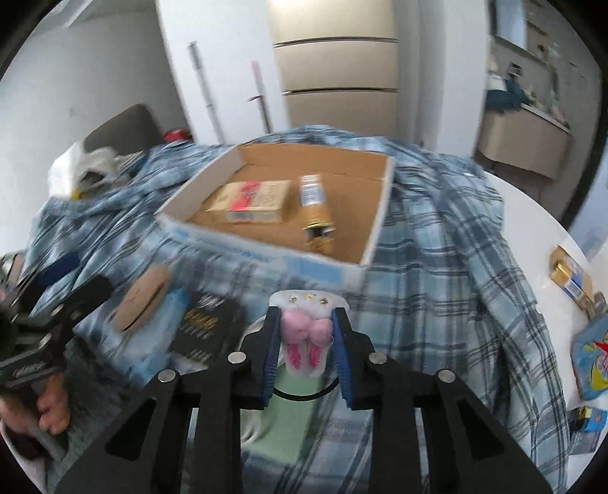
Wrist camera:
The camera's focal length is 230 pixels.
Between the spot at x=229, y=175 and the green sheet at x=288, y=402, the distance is 0.32 m.
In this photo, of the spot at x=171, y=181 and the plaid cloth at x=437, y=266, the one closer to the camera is the plaid cloth at x=437, y=266.
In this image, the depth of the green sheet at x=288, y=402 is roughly 0.13 m.
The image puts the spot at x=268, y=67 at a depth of 1.14 m.
